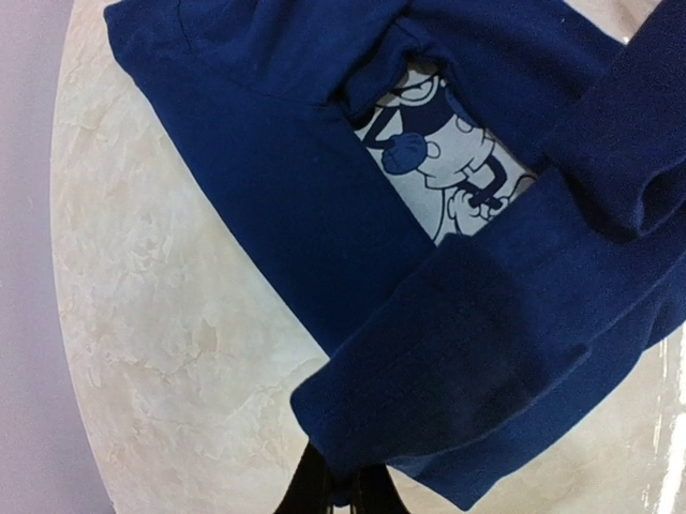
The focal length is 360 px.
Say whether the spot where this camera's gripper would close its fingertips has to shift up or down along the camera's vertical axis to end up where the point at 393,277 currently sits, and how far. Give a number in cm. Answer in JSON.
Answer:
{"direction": "up", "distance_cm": 4.1}

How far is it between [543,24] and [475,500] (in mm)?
253

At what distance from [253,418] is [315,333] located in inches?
2.94

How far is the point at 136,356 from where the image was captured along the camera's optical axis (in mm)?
225

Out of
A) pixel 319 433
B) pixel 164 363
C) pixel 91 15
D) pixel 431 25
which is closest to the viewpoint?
pixel 319 433

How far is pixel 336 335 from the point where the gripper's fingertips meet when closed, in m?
0.081

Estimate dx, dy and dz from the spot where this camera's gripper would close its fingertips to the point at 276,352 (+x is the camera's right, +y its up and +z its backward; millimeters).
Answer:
(-36, -3, -101)

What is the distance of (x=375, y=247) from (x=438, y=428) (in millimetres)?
104

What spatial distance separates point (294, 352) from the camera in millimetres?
190

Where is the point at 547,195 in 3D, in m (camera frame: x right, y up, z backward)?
(0.054, 0.015, -0.085)

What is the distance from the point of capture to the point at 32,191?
0.863ft

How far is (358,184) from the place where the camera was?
0.168m

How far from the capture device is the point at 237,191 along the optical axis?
18.2 cm

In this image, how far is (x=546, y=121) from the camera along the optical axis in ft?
0.479

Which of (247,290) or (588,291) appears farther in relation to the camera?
(247,290)

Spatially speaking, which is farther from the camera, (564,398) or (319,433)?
(564,398)

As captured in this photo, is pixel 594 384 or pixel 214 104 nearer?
pixel 594 384

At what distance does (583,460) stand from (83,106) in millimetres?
444

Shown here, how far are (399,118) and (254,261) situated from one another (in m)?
0.103

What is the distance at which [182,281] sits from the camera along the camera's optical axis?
21.2 centimetres

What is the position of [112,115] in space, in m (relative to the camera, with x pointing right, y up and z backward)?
(-0.180, 0.108, -0.235)

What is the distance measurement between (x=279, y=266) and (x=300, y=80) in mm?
94

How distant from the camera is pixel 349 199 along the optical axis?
6.65 inches

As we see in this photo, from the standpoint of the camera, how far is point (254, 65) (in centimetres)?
17.6

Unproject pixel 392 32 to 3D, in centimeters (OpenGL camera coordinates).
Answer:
(2.6, 11.0, -16.0)

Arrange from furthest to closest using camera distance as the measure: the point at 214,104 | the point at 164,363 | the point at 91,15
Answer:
1. the point at 91,15
2. the point at 164,363
3. the point at 214,104

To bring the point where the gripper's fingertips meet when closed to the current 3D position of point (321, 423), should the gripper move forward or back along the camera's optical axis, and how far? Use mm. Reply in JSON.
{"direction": "back", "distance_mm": 19}
